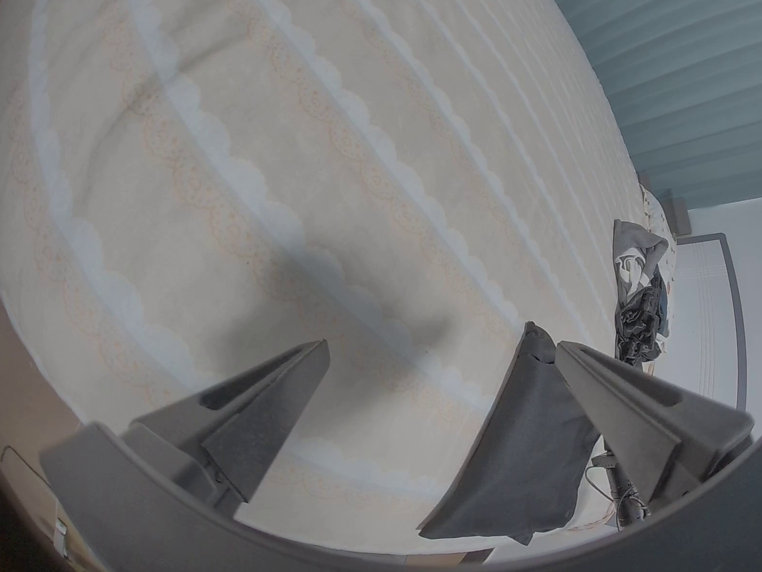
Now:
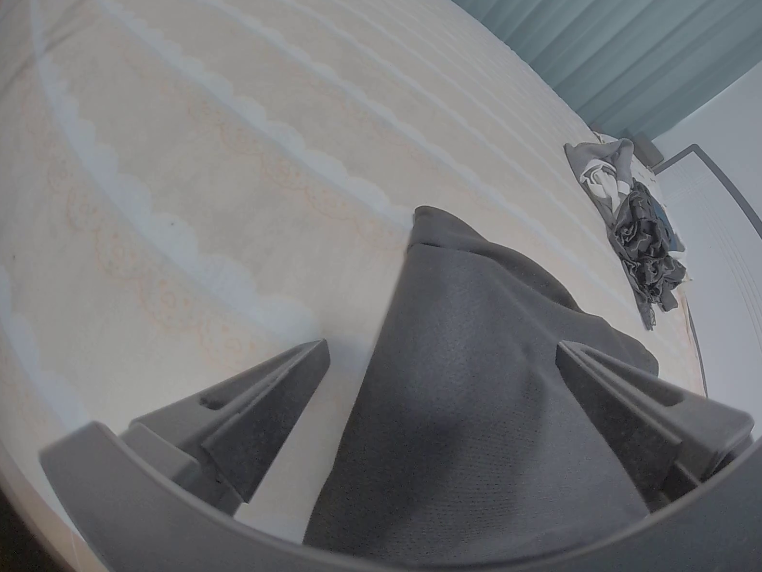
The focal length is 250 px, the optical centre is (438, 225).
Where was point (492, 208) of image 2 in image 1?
[559, 310]
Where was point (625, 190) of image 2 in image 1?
[644, 282]
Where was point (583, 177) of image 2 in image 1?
[618, 259]
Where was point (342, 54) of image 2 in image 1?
[506, 157]
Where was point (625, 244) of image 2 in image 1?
[625, 323]
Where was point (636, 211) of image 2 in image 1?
[644, 303]
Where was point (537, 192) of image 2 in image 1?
[585, 285]
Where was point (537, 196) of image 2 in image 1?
[584, 289]
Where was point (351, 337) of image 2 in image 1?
[491, 399]
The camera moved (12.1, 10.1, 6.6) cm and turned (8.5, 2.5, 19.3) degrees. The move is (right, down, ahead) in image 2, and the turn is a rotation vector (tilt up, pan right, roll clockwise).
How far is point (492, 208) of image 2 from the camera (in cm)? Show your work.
Match in image 1: (559, 310)
Lens distortion: too large to triangulate
Depth by eye ≈ 19.7 cm
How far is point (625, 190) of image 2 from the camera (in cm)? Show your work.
Match in image 1: (644, 282)
Lens distortion: too large to triangulate
Depth by eye ≈ 38.5 cm
